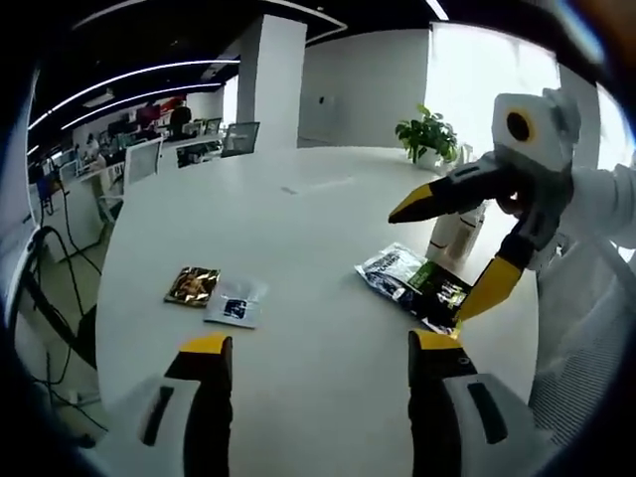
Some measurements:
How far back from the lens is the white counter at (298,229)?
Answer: About 353 mm.
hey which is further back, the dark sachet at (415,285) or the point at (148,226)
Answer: The point at (148,226).
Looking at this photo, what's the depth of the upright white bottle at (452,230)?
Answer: About 259 mm.
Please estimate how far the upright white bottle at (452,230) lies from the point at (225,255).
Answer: About 329 mm.
